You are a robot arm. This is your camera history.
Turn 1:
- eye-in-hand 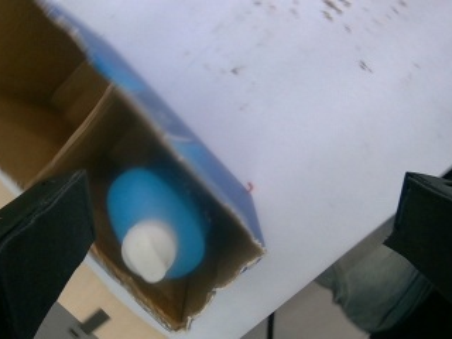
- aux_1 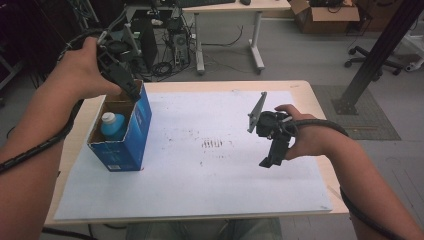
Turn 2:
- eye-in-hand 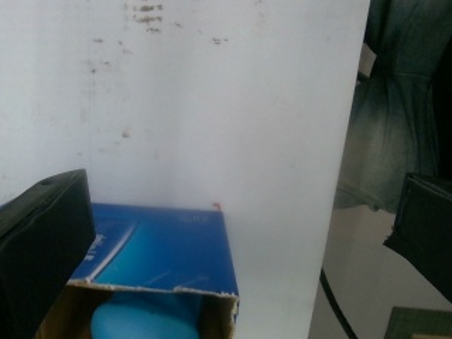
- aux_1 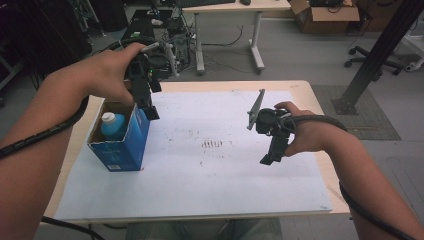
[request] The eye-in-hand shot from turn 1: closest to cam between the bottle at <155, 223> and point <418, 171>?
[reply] bottle at <155, 223>
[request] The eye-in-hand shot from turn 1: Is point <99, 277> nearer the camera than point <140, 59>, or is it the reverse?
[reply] point <140, 59>
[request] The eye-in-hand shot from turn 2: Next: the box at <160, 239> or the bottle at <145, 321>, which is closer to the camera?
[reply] bottle
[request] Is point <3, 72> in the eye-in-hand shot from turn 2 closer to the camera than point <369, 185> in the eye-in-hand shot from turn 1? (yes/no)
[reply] yes
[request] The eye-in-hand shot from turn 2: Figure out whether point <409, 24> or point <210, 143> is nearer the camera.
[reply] point <210, 143>
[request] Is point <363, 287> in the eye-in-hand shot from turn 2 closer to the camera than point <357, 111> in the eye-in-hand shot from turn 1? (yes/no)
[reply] no
